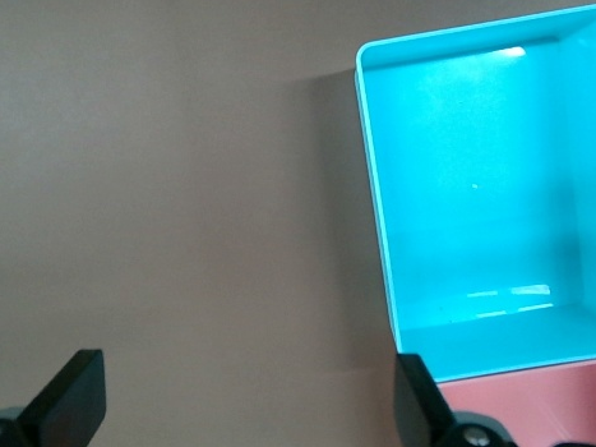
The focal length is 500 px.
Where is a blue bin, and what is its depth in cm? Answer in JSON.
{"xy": [503, 124], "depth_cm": 54.3}
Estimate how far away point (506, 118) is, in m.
0.542
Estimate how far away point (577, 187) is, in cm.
54.4
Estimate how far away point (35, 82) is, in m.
0.541
